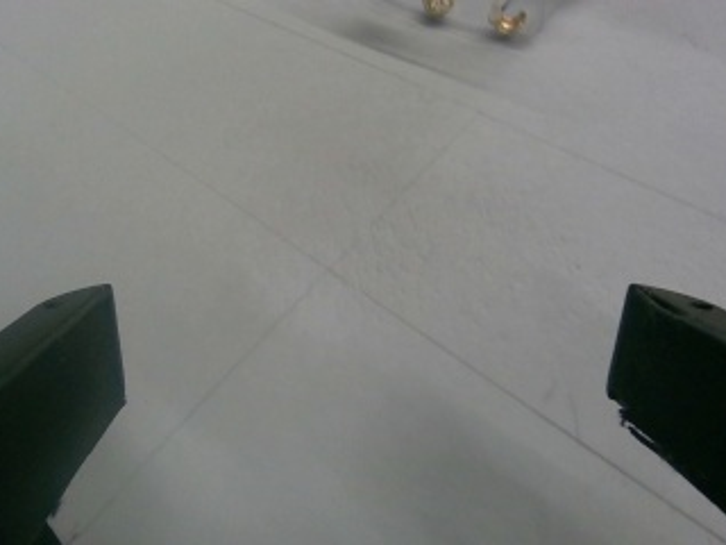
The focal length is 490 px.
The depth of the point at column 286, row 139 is 0.199m.
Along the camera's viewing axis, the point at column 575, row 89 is 0.206m out.
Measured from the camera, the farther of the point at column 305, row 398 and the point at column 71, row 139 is the point at column 71, row 139.
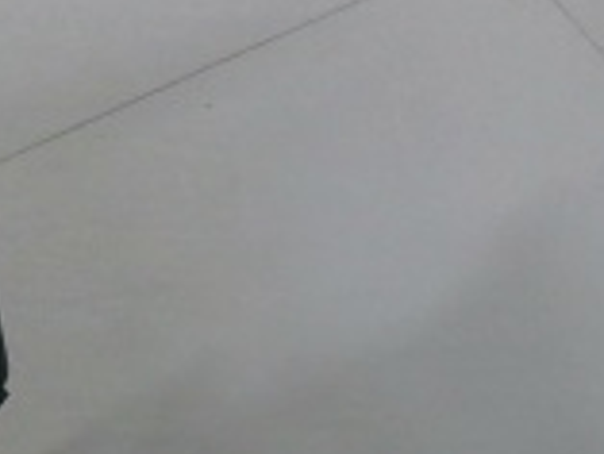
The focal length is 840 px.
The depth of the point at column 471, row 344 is 0.139m.
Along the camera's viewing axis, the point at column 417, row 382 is 0.135m out.
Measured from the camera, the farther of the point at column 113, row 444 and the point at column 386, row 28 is the point at column 386, row 28.
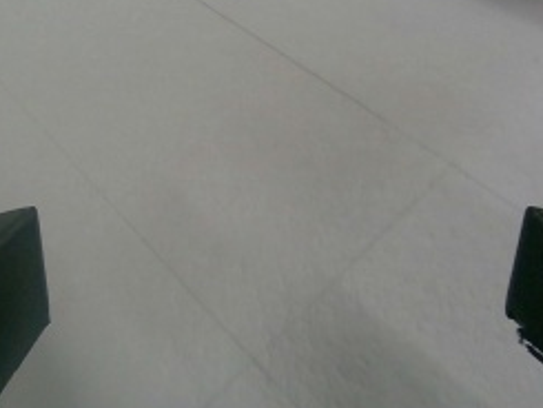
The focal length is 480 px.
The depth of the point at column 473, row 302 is 0.145m.
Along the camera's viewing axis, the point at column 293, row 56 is 0.197m out.
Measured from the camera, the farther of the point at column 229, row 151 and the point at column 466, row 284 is the point at column 229, row 151.
